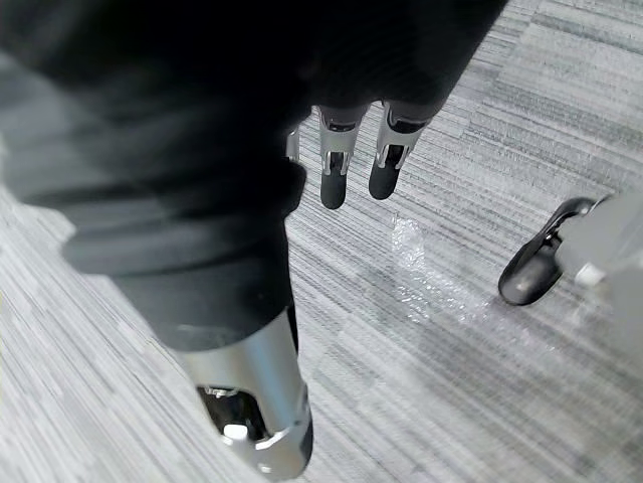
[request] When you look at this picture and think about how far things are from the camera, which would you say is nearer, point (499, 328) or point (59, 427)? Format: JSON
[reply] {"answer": "point (499, 328)"}
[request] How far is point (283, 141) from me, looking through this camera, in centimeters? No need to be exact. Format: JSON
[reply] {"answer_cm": 7}
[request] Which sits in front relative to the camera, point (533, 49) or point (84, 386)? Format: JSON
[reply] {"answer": "point (533, 49)"}
